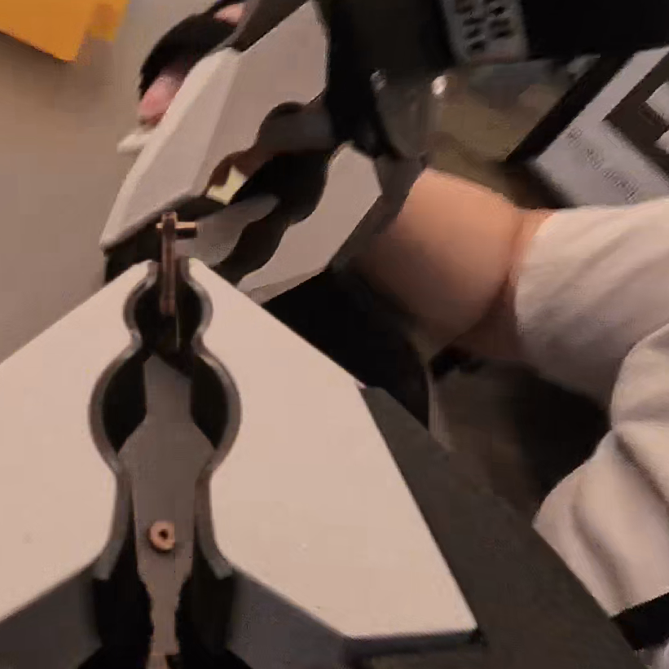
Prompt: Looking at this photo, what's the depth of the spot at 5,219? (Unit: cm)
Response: roughly 28 cm

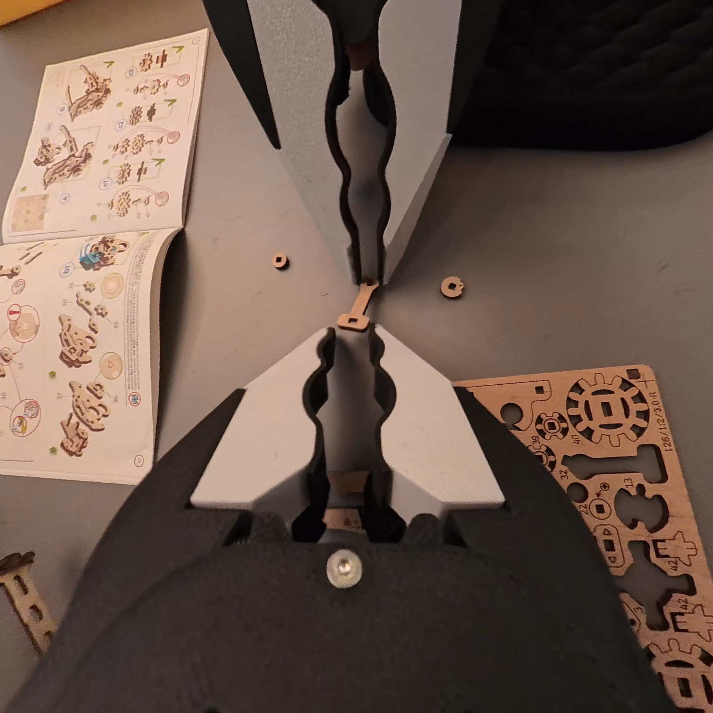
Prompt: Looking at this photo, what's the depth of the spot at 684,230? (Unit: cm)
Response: roughly 14 cm

